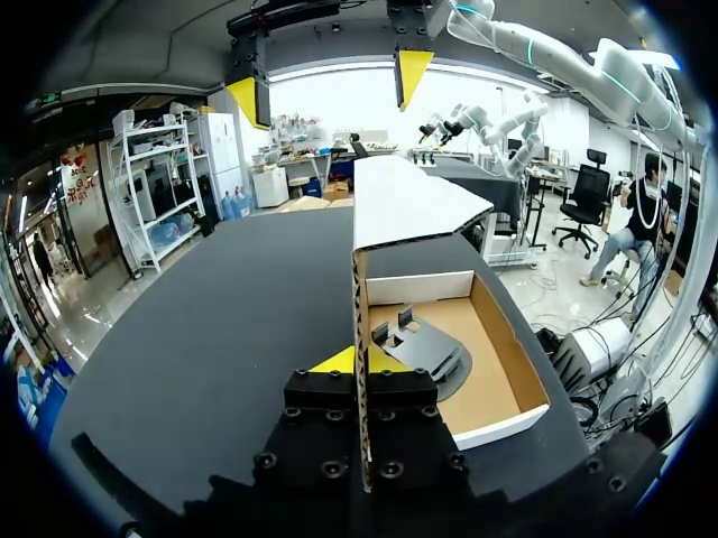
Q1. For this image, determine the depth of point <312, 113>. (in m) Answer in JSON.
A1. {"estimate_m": 4.11}

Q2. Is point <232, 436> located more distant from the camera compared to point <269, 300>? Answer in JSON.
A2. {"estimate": false}

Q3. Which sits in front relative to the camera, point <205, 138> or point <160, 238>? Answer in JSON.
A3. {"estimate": "point <160, 238>"}

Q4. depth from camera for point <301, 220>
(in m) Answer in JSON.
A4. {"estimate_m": 0.62}

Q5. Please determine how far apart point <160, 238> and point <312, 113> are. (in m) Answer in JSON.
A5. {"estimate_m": 3.68}

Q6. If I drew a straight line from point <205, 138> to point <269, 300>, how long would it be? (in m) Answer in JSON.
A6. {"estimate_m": 4.11}

